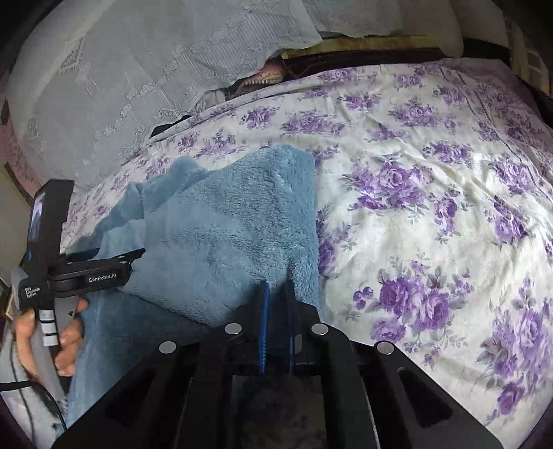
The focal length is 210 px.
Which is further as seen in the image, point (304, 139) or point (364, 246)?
point (304, 139)

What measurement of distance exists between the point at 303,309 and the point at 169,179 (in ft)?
0.778

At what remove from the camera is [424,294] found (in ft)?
0.287

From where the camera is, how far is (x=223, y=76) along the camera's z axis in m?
0.415

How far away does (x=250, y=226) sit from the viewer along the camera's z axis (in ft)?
0.435

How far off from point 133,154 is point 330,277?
698 mm

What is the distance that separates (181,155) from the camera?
0.355 metres

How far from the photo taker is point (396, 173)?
149 mm

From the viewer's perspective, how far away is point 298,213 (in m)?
0.128

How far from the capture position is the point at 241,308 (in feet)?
0.304

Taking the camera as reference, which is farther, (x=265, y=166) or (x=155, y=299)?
(x=265, y=166)

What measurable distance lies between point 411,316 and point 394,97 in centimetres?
29.7

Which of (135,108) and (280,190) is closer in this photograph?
(280,190)

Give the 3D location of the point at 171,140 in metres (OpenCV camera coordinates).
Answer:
(-0.234, -0.207, 0.394)

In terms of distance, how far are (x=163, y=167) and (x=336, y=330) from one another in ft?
1.344

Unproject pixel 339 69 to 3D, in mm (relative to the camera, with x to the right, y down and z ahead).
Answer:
(103, -277, 266)

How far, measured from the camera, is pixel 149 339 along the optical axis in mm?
110
